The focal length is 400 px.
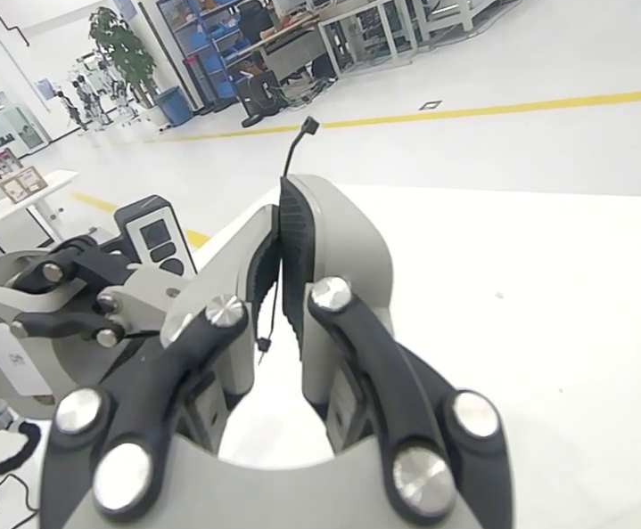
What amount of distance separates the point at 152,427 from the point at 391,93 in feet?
11.378

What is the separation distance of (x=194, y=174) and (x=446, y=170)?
2191mm

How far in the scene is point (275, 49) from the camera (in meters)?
3.821

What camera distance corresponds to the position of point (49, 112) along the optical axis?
5.641 m

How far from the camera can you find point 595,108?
1935mm

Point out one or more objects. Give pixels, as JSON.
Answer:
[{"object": "zip tie", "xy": [308, 127]}]

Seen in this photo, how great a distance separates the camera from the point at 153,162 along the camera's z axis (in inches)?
161.08

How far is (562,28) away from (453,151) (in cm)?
161.7

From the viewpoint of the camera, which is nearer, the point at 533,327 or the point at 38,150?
the point at 533,327

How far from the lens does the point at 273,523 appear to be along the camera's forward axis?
0.204 ft

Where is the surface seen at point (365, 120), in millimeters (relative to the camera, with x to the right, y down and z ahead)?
(333, -1108, 2907)

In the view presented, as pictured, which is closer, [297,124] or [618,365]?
[618,365]

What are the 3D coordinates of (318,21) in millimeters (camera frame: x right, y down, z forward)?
(-18, -2524, 3741)

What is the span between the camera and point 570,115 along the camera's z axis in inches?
77.71

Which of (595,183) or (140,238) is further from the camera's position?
(595,183)

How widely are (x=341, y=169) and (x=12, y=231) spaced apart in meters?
2.698

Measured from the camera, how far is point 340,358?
8.5 cm

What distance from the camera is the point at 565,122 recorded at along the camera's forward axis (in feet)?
6.399
